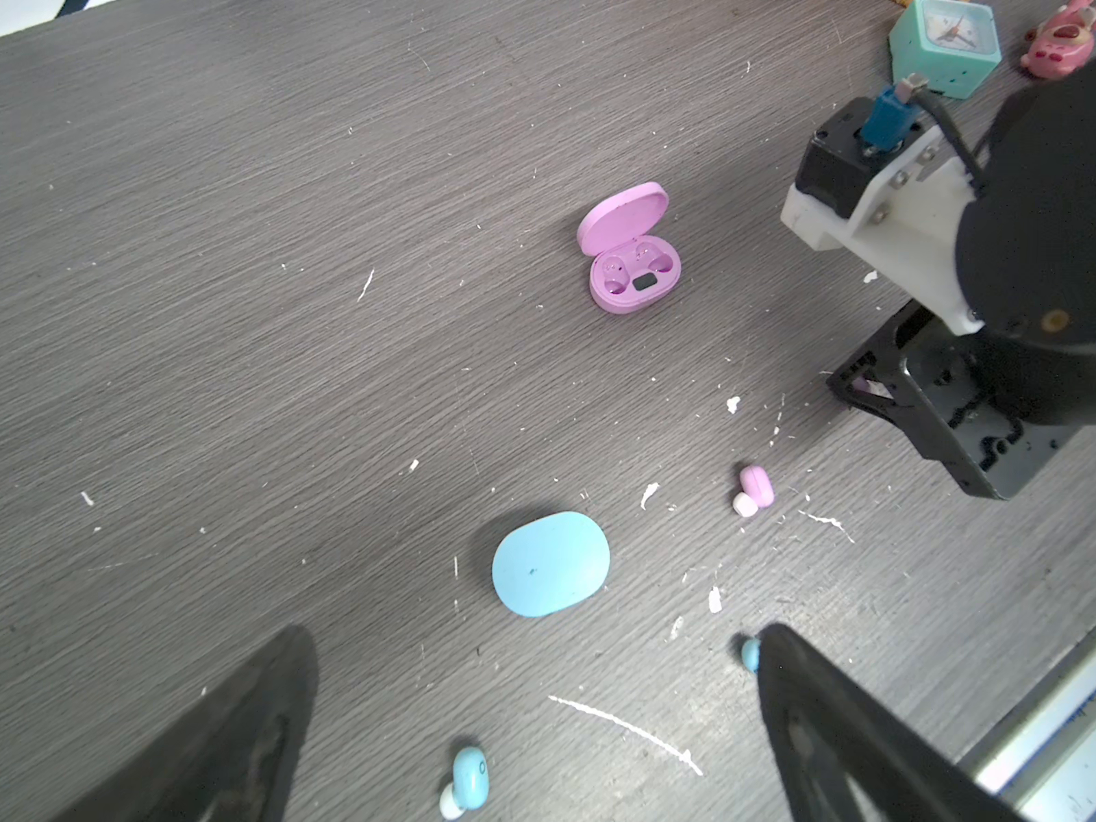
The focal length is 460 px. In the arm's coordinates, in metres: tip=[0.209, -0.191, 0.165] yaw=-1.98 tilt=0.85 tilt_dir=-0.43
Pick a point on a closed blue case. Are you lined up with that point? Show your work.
Closed blue case: at (550, 564)
Where the gripper would land if lowered vertically: (518, 618)
Offset right in the picture ≈ 0.015 m
Offset up in the picture ≈ 0.024 m
Picture right, in the arm's axes = (cos(yaw), sin(yaw)) = (cos(-1.98), sin(-1.98)) = (-0.398, -0.917)
Picture up, in the arm's axes = (-sin(yaw), cos(yaw)) = (0.917, -0.398)
Move = offset right · picture right + offset up · picture up = 0.015 · (-0.398, -0.917) + 0.024 · (0.917, -0.398) = (0.016, -0.023) m
Target = tip + move = (0.209, -0.191) + (0.016, -0.023) = (0.225, -0.214) m
Length of the move = √(0.016² + (-0.023)²) = 0.028 m
Lined up (within 0.02 m)? 0.028 ≥ 0.02, so no
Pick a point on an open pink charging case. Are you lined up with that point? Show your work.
Open pink charging case: at (633, 264)
Where the gripper would land if lowered vertically: (518, 618)
Offset right in the picture ≈ 0.069 m
Offset up in the picture ≈ 0.188 m
Picture right, in the arm's axes = (cos(yaw), sin(yaw)) = (cos(-1.98), sin(-1.98)) = (-0.398, -0.917)
Picture up, in the arm's axes = (-sin(yaw), cos(yaw)) = (0.917, -0.398)
Move = offset right · picture right + offset up · picture up = 0.069 · (-0.398, -0.917) + 0.188 · (0.917, -0.398) = (0.145, -0.138) m
Target = tip + move = (0.209, -0.191) + (0.145, -0.138) = (0.354, -0.329) m
Length of the move = √(0.145² + (-0.138)²) = 0.200 m
Lined up (within 0.02 m)? 0.200 ≥ 0.02, so no
